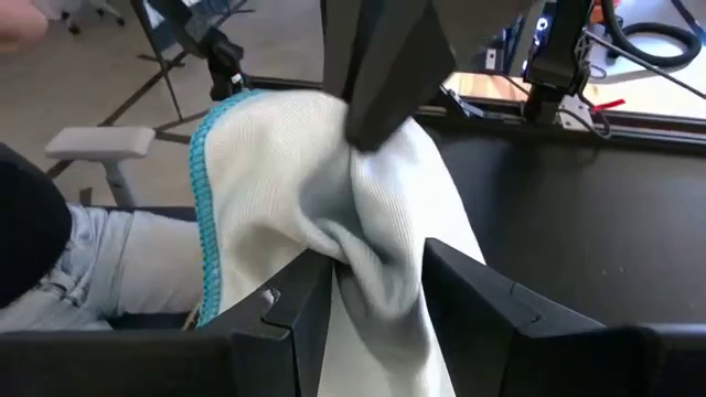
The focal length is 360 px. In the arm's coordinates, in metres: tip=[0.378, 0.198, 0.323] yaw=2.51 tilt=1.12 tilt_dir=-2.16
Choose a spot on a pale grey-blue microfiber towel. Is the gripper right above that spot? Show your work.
Pale grey-blue microfiber towel: at (320, 165)
Going straight down, the gripper lands at: (387, 257)
Error right in the image ≈ -0.017 m
Error up in the image ≈ 0.011 m
Image right, in the arm's axes = (cos(yaw), sin(yaw)) = (cos(2.51), sin(2.51)) = (-0.807, 0.590)
Image up, in the arm's axes = (-sin(yaw), cos(yaw)) = (-0.590, -0.807)
Move = error right * image right + error up * image up = -0.017 * (-0.807, 0.590) + 0.011 * (-0.590, -0.807) = (0.007, -0.019) m
Target = tip + move = (0.378, 0.198) + (0.007, -0.019) = (0.385, 0.179) m
Length of the move = sqrt(0.007^2 + (-0.019)^2) = 0.02025 m
Lined up (within 0.02 m)? 0.02025 >= 0.02, so no
